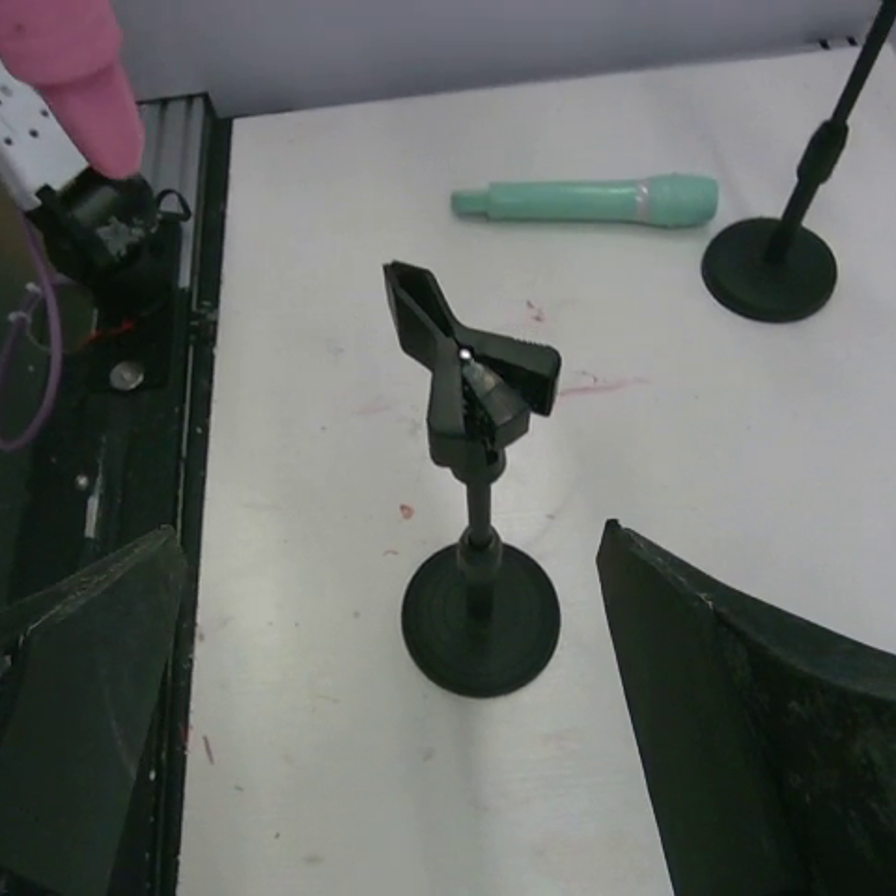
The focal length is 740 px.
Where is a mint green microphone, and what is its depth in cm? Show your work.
Position in the image: (669, 200)
Opposite edges: (452, 200), (717, 200)
Size in pixels = 717 - 452 = 265 px
True size ≈ 23.4 cm
Distance from the camera = focal length · true size / size in pixels = 740 · 23.4 / 265 = 65.3 cm
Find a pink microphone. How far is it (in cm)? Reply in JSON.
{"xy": [60, 45], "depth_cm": 18.1}
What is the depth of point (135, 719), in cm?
12.4
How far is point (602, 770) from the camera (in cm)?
46.2
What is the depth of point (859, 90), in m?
0.476
